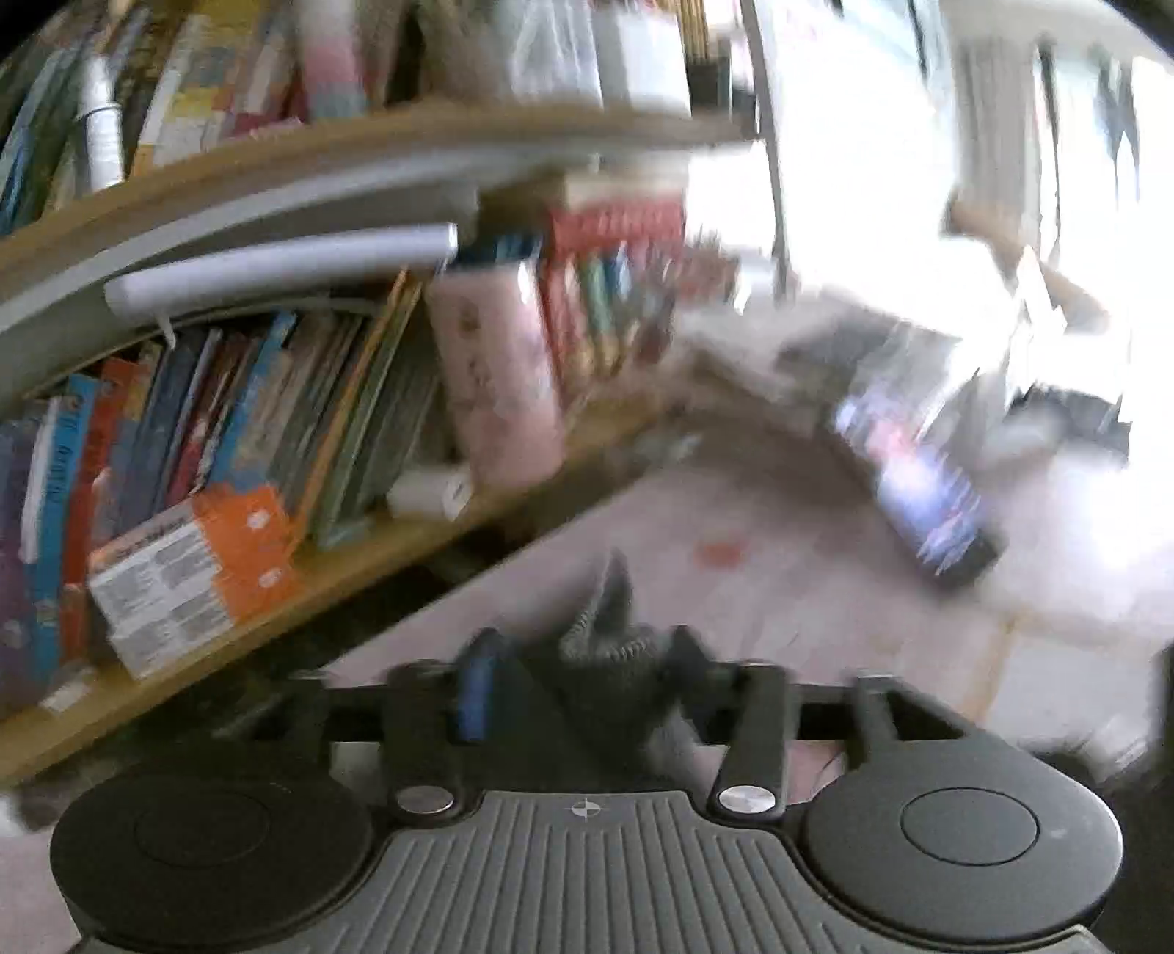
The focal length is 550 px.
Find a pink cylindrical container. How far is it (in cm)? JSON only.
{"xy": [483, 310], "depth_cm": 44.1}
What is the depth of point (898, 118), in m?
1.193
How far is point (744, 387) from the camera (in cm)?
54.1
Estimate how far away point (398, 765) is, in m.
0.064
